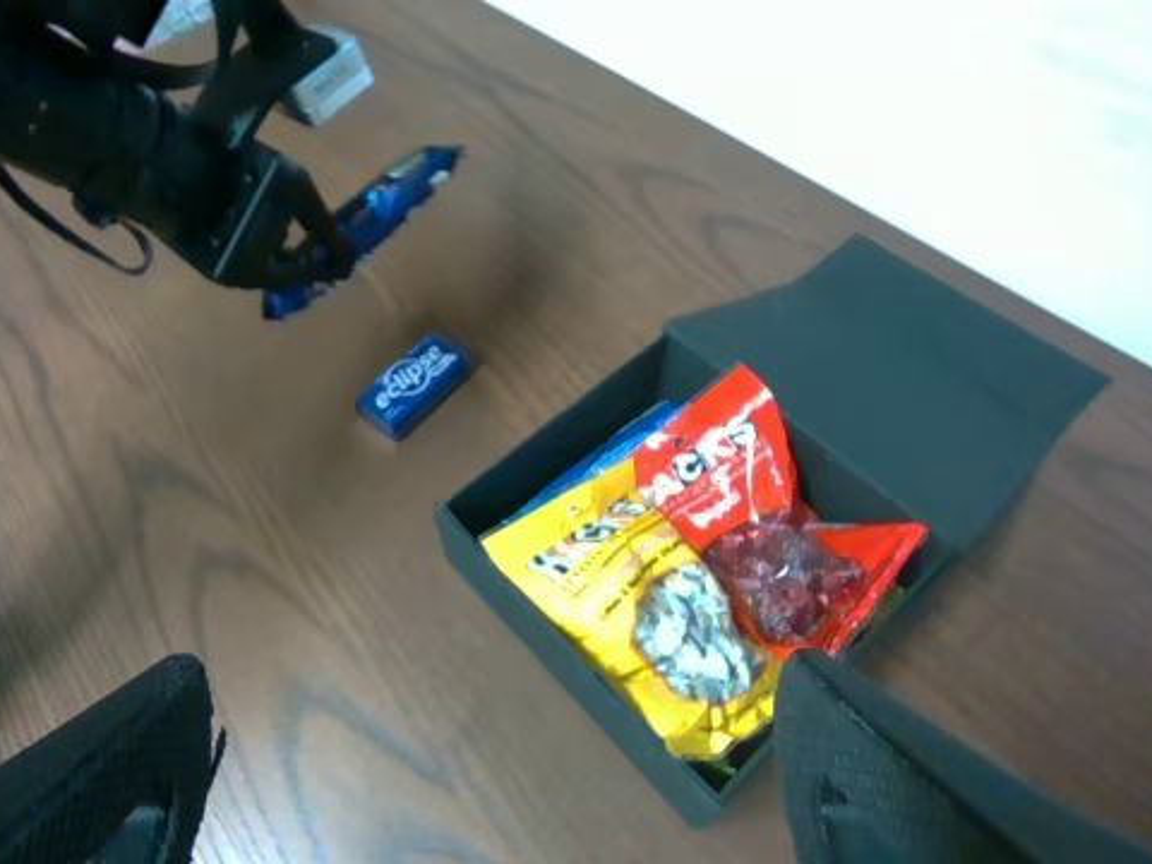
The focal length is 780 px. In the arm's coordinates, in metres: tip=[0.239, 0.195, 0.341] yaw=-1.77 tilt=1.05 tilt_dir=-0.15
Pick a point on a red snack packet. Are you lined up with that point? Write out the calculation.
Red snack packet: pixel (807, 572)
Spot straight below the gripper: below the image
Error right in the image ≈ 0.144 m
Error up in the image ≈ 0.149 m
Image right, in the arm's axes = (cos(yaw), sin(yaw)) = (cos(-1.77), sin(-1.77)) = (-0.198, -0.980)
Image up, in the arm's axes = (-sin(yaw), cos(yaw)) = (0.980, -0.198)
Move = error right × image right + error up × image up = 0.144 × (-0.198, -0.980) + 0.149 × (0.980, -0.198) = (0.118, -0.171) m
New position = tip + move = (0.239, 0.195) + (0.118, -0.171) = (0.357, 0.024) m
Length of the move = √(0.118² + (-0.171)²) = 0.208 m
Lined up (within 0.02 m)? 0.208 ≥ 0.02, so no
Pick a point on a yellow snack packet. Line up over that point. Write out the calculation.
Yellow snack packet: pixel (594, 553)
Spot straight below the gripper: below the image
Error right in the image ≈ 0.033 m
Error up in the image ≈ 0.155 m
Image right, in the arm's axes = (cos(yaw), sin(yaw)) = (cos(-1.77), sin(-1.77)) = (-0.198, -0.980)
Image up, in the arm's axes = (-sin(yaw), cos(yaw)) = (0.980, -0.198)
Move = error right × image right + error up × image up = 0.033 × (-0.198, -0.980) + 0.155 × (0.980, -0.198) = (0.145, -0.063) m
New position = tip + move = (0.239, 0.195) + (0.145, -0.063) = (0.384, 0.132) m
Length of the move = √(0.145² + (-0.063)²) = 0.158 m
Lined up before the move (within 0.02 m)? 0.158 ≥ 0.02, so no
